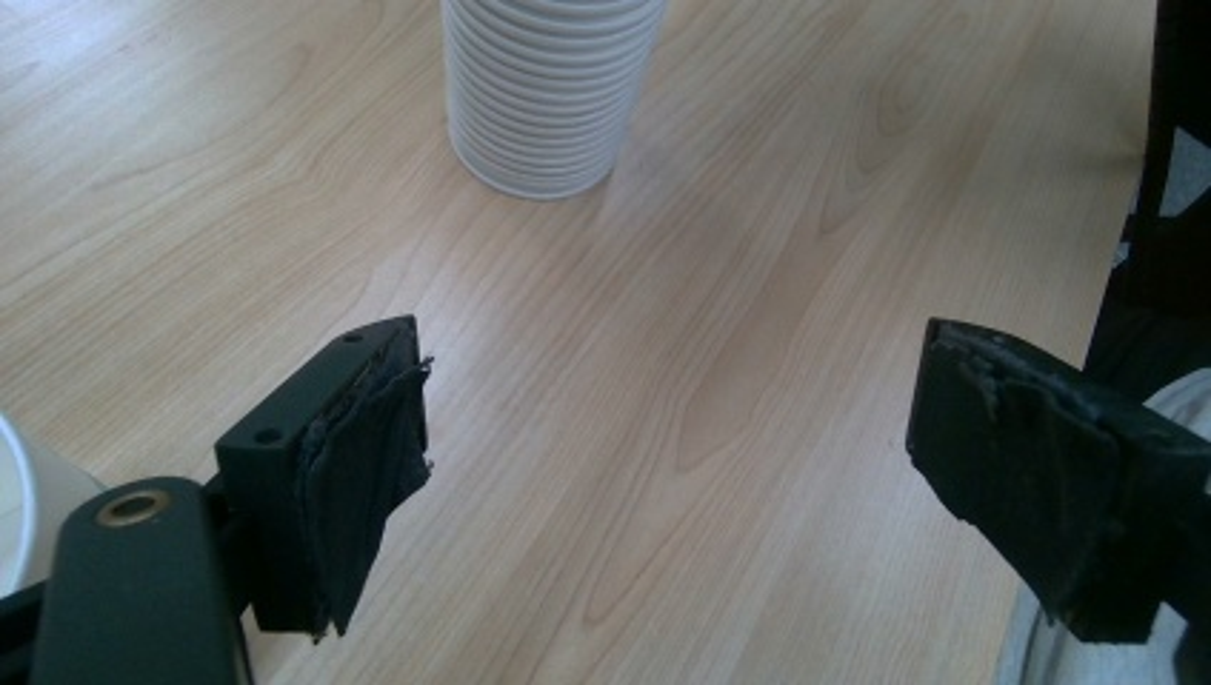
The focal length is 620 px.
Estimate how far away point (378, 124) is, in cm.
25.0
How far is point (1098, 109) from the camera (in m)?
0.35
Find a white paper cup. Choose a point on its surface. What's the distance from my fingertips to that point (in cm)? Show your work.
Where the fingertips would meet: at (660, 354), depth ≈ 11.2 cm
White paper cup: at (544, 55), depth ≈ 19.0 cm
Forward = object depth − fingertip depth = 19.0 − 11.2 = 7.8 cm
Right of the fingertips ≈ -2.9 cm
Down from the fingertips ≈ -9.0 cm
Total distance = √(forward² + right² + down²) = √(7.8² + (-2.9)² + (-9.0)²) = 12.3 cm
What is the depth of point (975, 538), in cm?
22.9
